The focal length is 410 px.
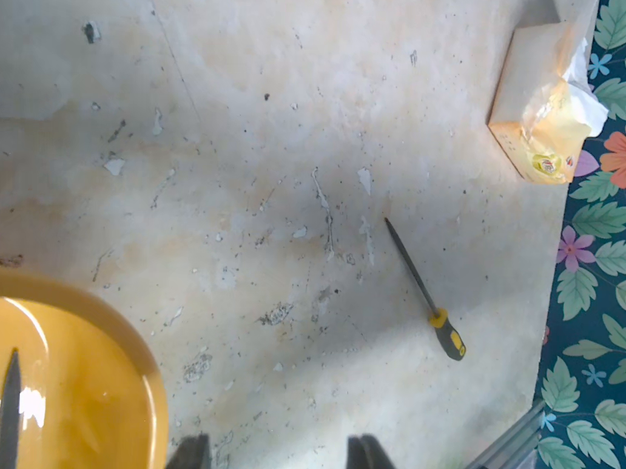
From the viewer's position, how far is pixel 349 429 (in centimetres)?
30.5

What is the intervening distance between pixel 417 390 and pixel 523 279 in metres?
0.234

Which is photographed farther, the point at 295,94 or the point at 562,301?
the point at 562,301

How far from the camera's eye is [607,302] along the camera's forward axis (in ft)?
1.998

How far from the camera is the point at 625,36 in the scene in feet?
1.880

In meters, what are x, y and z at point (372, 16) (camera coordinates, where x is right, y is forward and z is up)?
(0.036, 0.254, 0.128)

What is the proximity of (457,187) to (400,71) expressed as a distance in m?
0.124

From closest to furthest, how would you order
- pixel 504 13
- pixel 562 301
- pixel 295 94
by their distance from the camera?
1. pixel 295 94
2. pixel 504 13
3. pixel 562 301

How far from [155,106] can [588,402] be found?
2.369 feet

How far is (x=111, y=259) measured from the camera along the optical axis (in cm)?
16.6

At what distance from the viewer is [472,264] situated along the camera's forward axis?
0.407 metres

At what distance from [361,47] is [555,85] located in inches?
7.98

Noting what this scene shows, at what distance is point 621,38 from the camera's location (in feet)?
1.889

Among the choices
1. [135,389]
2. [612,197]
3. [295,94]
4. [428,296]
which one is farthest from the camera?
[612,197]

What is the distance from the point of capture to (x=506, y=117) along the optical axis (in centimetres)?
36.8

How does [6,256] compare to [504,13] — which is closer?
[6,256]

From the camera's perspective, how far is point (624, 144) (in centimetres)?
58.4

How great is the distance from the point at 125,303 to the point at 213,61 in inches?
4.29

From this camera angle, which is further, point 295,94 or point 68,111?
point 295,94

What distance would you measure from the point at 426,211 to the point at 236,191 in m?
0.183

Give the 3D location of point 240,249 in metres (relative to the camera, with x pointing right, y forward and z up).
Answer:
(-0.039, 0.211, -0.007)

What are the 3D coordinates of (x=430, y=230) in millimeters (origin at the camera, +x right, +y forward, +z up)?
(97, 343, 3)

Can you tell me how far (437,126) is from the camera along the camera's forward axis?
0.326 m
